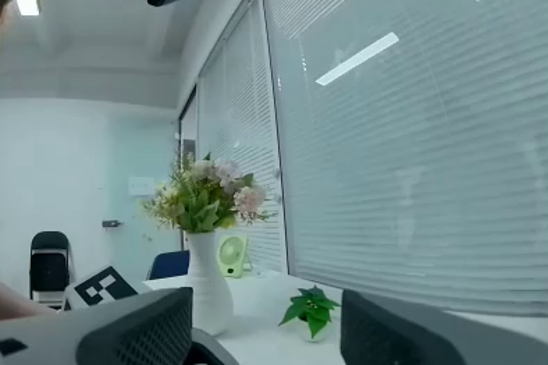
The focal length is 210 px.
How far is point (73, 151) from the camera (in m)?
1.83
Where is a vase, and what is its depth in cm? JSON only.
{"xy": [209, 298], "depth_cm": 35.1}
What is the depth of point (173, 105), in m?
2.50
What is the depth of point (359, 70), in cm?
49.2
